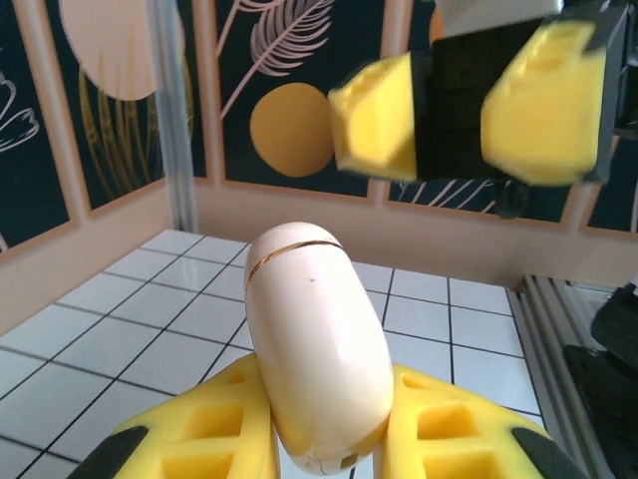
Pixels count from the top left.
Prompt: Depth to the charging case at (x=314, y=339), please. [centimetres] Format: JSON
Response: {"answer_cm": 6.3}

Prompt: Looking from the camera, how much further away is pixel (x=605, y=147) than pixel (x=410, y=379)? [centimetres] Format: JSON
Response: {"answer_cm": 5.1}

Prompt: distance from camera to pixel (x=402, y=238)? [centimetres] Format: JSON
Response: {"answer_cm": 79.4}

Prompt: At what distance from the camera does pixel (x=579, y=395) appear? [centimetres] Format: JSON
Response: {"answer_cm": 48.5}

Prompt: Looking at this photo, is pixel (x=509, y=143) or pixel (x=445, y=103) farther from where the picture was taken? Format: JSON
Response: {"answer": "pixel (x=445, y=103)"}

Prompt: distance camera pixel (x=222, y=301)
[centimetres] Format: JSON
Response: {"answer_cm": 63.4}

